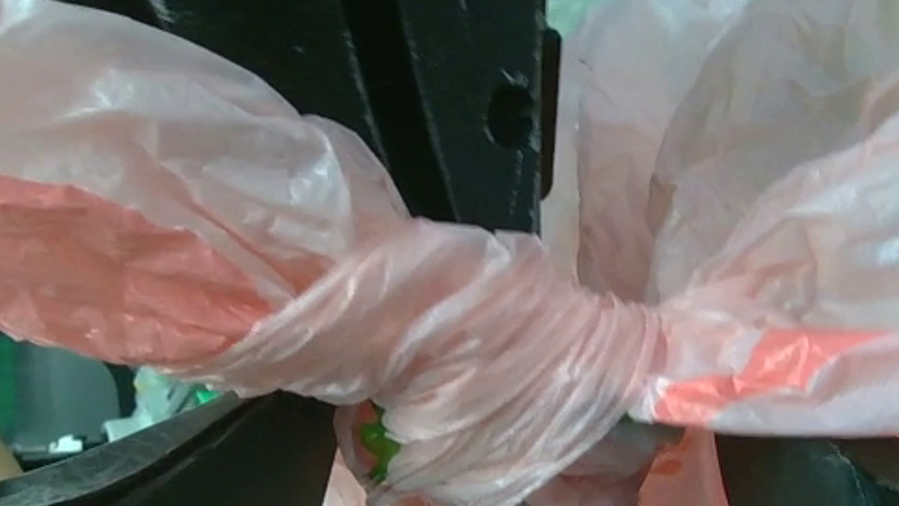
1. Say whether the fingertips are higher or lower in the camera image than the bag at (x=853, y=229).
lower
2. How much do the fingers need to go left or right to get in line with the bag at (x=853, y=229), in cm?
5.0 cm right
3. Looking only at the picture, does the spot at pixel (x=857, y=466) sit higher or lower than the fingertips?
lower
